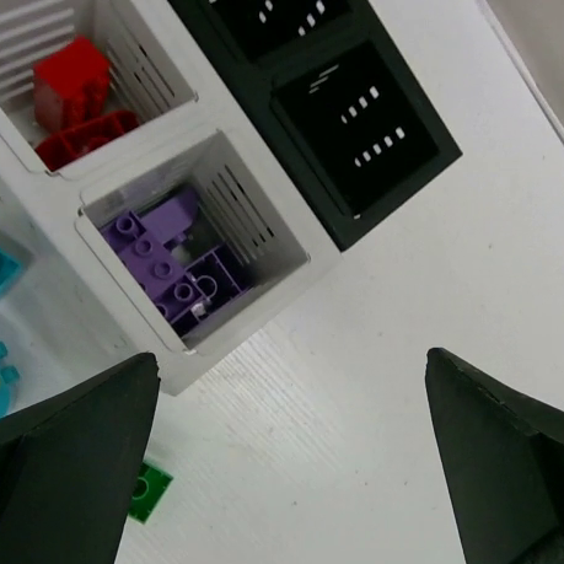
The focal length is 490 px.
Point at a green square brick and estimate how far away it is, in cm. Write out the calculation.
Location: (151, 485)
Edge pixels: (134, 518), (158, 469)
Size in the image = sqrt((158 - 134)^2 + (518 - 469)^2) = 55 px
True size: about 3.2 cm
Depth = focal length * true size / size in the image = 490 * 3.2 / 55 = 28.5 cm
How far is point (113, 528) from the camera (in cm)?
11.4
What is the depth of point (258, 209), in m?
0.245
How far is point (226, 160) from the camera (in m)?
0.240
